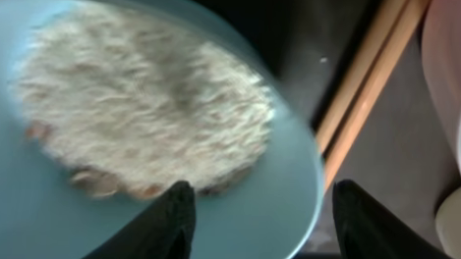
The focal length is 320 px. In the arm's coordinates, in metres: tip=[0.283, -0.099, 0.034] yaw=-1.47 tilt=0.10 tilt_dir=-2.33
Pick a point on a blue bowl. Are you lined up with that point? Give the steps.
Blue bowl: pixel (17, 215)
Where the gripper would land: (253, 134)
Offset right in the picture ≈ -0.084 m
Offset up in the picture ≈ -0.021 m
Picture right, in the arm's axes = (cos(yaw), sin(yaw)) = (cos(-1.47), sin(-1.47)) = (0.101, -0.995)
Picture up, in the arm's axes = (-sin(yaw), cos(yaw)) = (0.995, 0.101)
Move = offset right · picture right + offset up · picture up = -0.084 · (0.101, -0.995) + (-0.021) · (0.995, 0.101) = (-0.029, 0.081) m
Goal = tip + move = (0.283, -0.099) + (-0.029, 0.081) = (0.254, -0.018) m
Distance to move = √((-0.029)² + 0.081²) = 0.086 m
Lined up (within 0.02 m)? 0.086 ≥ 0.02, so no
